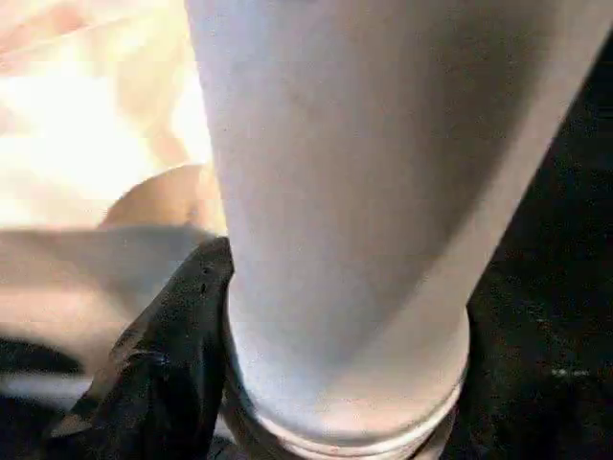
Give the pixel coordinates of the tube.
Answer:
(364, 192)

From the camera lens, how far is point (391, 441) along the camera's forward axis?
0.256 feet
